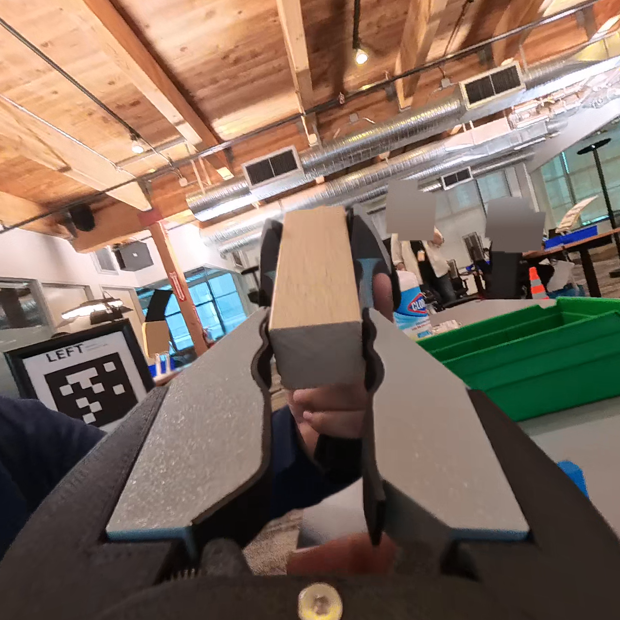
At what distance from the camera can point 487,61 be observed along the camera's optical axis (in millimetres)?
5090

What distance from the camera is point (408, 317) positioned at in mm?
924

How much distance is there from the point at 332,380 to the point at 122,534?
0.08 m

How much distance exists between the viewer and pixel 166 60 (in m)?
3.63

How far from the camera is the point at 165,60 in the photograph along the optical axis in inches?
142.53

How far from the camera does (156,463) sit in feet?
0.23

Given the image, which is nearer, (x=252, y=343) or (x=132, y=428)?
(x=132, y=428)

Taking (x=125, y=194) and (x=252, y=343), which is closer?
(x=252, y=343)

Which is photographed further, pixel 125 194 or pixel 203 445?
pixel 125 194

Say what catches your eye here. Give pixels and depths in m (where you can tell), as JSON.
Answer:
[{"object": "green bin", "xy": [551, 355], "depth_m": 0.429}, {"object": "different framed marker sign", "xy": [87, 379], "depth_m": 0.848}, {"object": "blue label", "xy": [409, 301]}]

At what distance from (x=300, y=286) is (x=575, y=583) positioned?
104 mm

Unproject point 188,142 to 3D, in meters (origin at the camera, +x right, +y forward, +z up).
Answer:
(-1.408, 4.686, 1.887)

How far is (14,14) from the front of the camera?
2744 millimetres

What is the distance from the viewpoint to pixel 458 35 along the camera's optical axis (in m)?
4.76

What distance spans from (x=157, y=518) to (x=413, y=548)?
1.68 inches

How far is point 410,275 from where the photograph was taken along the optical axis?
93.8 centimetres

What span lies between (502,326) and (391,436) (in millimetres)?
632

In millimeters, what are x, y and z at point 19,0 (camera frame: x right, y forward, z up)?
(-1844, 2676, 1924)
